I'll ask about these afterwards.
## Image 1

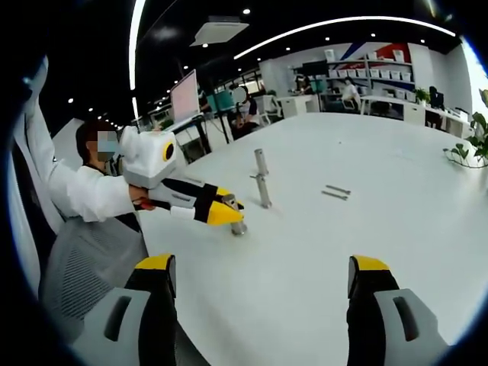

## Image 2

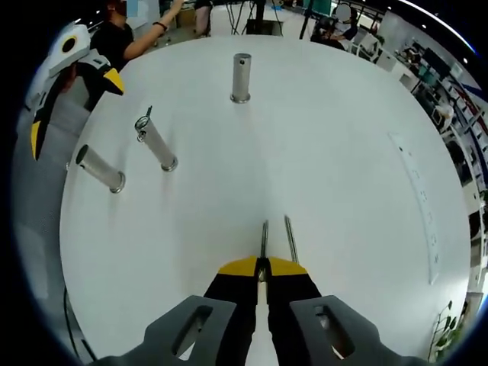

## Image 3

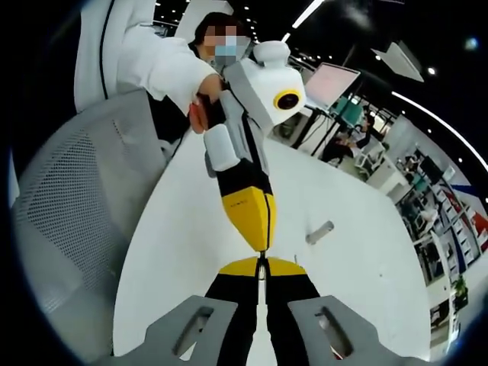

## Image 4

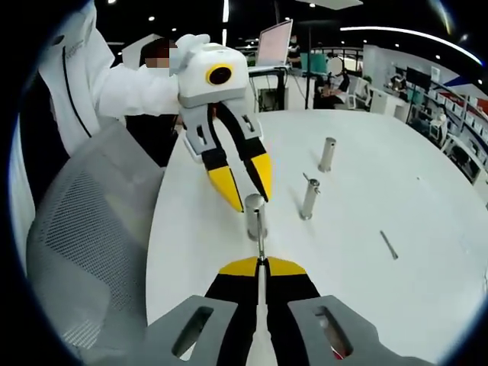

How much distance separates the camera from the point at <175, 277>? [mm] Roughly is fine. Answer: 157
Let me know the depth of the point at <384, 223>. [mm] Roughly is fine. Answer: 186
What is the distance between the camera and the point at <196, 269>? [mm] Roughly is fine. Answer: 167
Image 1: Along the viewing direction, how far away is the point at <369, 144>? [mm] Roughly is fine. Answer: 411
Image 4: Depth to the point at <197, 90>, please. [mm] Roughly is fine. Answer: 136
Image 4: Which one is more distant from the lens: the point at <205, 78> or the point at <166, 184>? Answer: point at <166, 184>
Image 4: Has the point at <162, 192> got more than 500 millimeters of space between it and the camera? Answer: No
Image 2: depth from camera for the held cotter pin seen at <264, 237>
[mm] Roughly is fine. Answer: 128
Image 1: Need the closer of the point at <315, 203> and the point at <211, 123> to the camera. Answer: point at <315, 203>
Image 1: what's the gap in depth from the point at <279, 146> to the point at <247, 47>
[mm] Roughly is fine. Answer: 3140
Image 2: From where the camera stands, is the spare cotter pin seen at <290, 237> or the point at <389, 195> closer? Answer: spare cotter pin seen at <290, 237>
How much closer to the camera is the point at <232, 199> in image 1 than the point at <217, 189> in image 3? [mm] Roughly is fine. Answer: 93
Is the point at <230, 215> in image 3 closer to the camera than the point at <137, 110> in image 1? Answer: Yes
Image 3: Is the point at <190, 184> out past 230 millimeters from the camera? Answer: Yes
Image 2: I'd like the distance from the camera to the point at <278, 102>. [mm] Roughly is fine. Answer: 194
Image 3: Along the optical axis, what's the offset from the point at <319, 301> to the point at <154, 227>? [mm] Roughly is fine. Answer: 159
